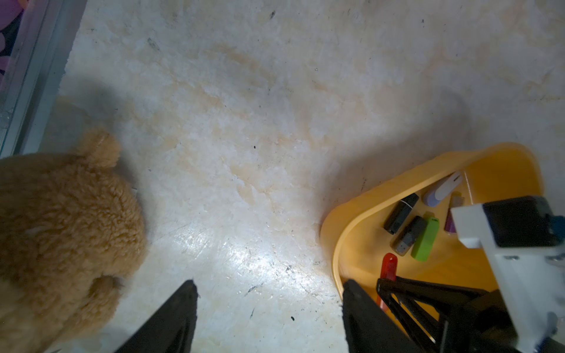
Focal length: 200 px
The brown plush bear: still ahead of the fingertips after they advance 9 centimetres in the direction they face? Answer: No.
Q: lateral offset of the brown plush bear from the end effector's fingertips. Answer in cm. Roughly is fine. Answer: The off-center distance of the brown plush bear from the gripper centerline is 15 centimetres to the left.
